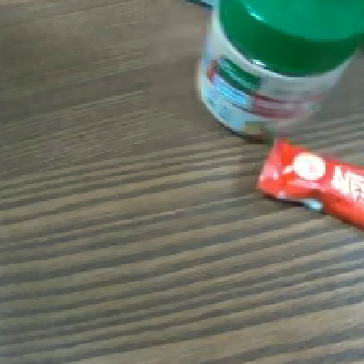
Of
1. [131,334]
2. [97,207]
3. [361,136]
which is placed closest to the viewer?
[131,334]

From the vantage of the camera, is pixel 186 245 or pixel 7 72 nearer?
pixel 186 245

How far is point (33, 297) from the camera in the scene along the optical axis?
0.775ft

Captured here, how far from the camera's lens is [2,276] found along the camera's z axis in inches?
9.40

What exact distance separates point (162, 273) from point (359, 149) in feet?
0.404

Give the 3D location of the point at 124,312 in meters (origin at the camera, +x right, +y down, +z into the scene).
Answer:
(-0.026, 0.057, 0.237)

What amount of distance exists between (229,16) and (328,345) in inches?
5.79

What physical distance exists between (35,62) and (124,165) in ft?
0.271

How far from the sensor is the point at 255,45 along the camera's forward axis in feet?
0.703

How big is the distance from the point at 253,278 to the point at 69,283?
8.4 cm

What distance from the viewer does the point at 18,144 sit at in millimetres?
268

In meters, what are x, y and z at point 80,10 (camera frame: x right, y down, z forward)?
(-0.061, -0.103, 0.309)

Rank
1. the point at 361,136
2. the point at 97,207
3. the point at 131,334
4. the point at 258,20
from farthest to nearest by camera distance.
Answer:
the point at 361,136
the point at 97,207
the point at 131,334
the point at 258,20

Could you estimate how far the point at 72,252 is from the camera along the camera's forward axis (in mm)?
246

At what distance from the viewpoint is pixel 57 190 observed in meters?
0.259

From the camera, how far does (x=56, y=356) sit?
0.227 meters

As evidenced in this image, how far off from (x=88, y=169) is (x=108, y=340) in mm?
83

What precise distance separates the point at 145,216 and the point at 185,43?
0.109 meters

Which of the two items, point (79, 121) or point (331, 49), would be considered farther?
point (79, 121)

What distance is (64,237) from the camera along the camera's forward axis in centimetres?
24.9

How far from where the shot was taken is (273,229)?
0.850 ft

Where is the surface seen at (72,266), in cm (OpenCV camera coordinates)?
(-5.0, 3.9, 24.3)

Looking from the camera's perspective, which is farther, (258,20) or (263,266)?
(263,266)
